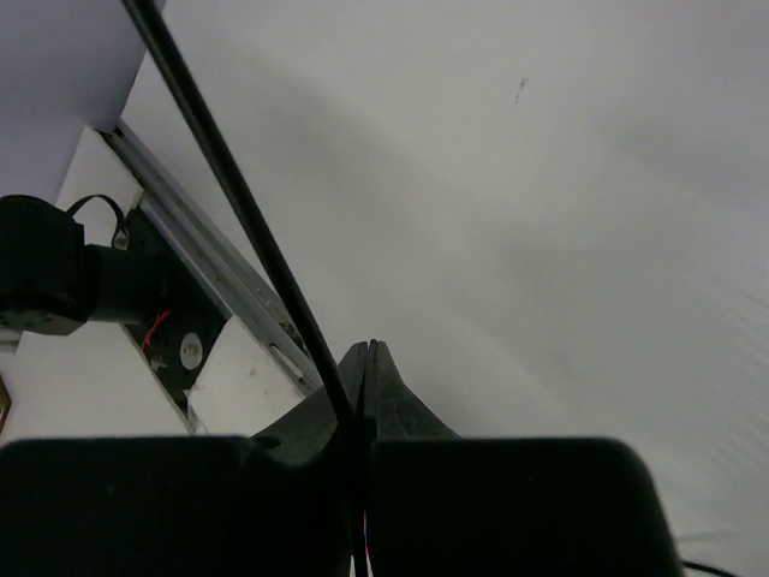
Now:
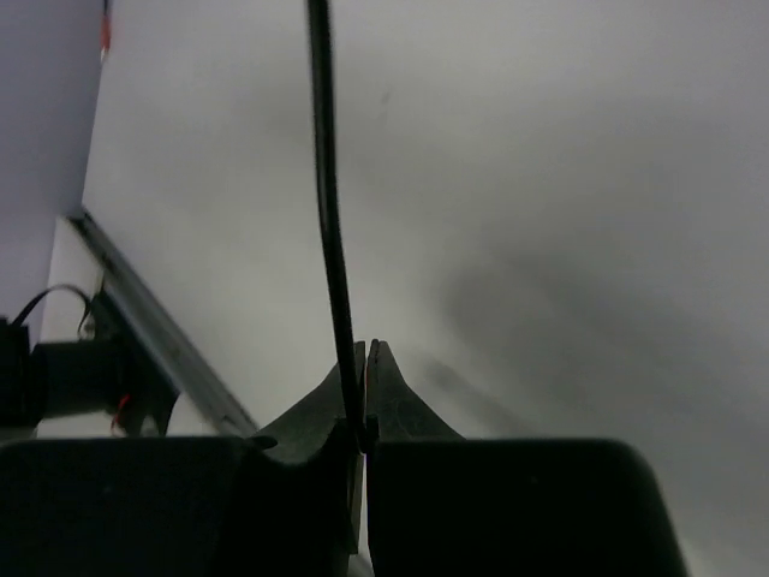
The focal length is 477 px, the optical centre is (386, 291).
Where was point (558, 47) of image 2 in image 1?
[661, 88]
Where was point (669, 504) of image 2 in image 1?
[703, 437]
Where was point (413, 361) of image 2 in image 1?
[489, 319]
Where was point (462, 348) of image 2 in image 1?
[538, 311]
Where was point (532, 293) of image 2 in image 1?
[611, 274]
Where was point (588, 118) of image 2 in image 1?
[679, 146]
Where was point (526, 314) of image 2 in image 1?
[603, 289]
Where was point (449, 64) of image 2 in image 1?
[561, 82]
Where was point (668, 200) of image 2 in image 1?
[735, 216]
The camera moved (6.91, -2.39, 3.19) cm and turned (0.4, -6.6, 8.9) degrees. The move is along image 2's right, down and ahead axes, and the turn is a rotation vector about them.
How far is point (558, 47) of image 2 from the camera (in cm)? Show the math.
Match in image 1: (661, 88)
Lens distortion: small
Without the rotation = (661, 88) rotated by (-0.4, 6.6, -8.9) degrees = (700, 30)
Parallax in x = 700 - 558 = 142 px
Pixels from centre = 700 - 386 = 314 px
Depth = (focal length * move right - pixels from centre * move ahead) / parallax = (477 * 6.91 - 314 * 3.19) / 142 = (3296.07 - 1001.66) / 142 = 2294.41 / 142 = 16.2 cm
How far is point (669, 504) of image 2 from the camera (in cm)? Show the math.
Match in image 1: (703, 437)
Lens distortion: small
Without the rotation = (703, 437) rotated by (-0.4, 6.6, -8.9) degrees = (812, 394)
Parallax in x = 812 - 669 = 143 px
Pixels from centre = 812 - 386 = 426 px
Depth = (focal length * move right - pixels from centre * move ahead) / parallax = (477 * 6.91 - 426 * 3.19) / 143 = (3296.07 - 1358.94) / 143 = 1937.13 / 143 = 13.5 cm
